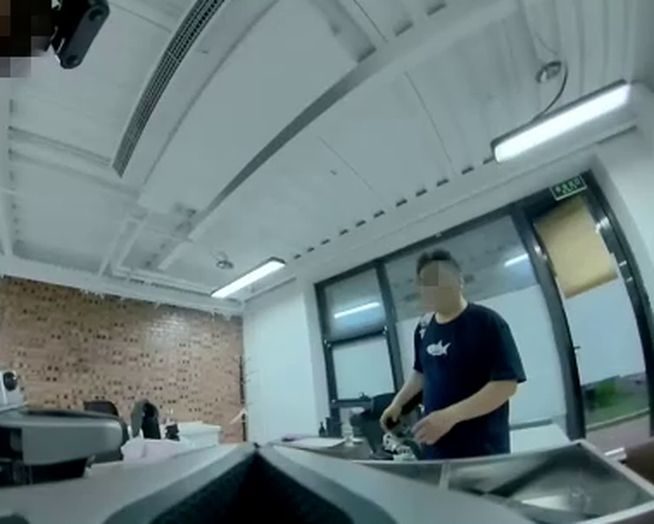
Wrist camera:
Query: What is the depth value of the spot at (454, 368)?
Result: Looks like 911 mm.
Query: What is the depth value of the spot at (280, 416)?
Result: Looks like 3007 mm.
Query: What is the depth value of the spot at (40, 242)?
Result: Looks like 1795 mm.
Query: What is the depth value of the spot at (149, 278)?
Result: Looks like 2629 mm.
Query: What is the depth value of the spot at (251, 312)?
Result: Looks like 3873 mm.
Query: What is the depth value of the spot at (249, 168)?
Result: Looks like 1815 mm.
